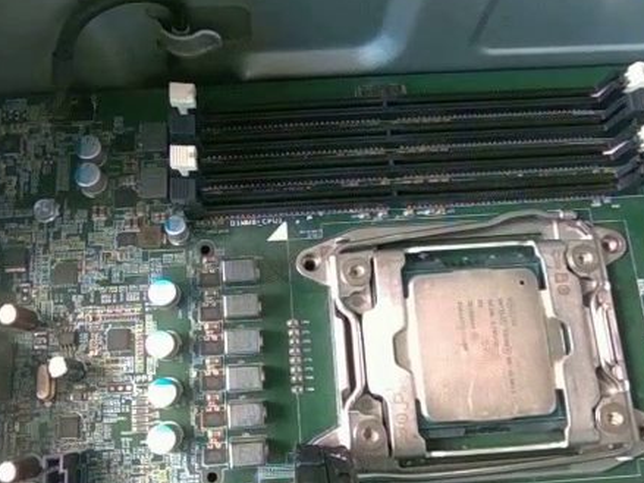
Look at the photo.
<question>Guess how far the green motherboard at pixel (261, 372) is from the lens.</question>
<answer>163 mm</answer>
<question>Please determine how far apart the spot at pixel (210, 33) and the cpu cover at pixel (483, 254) are.</question>
<answer>106 mm</answer>
<question>How far do you reckon the spot at pixel (5, 237) is from the green motherboard at pixel (261, 372)?</question>
<answer>91 mm</answer>
<question>Could you estimate how far the cpu cover at pixel (483, 254) is from the camera?</question>
<answer>181 mm</answer>
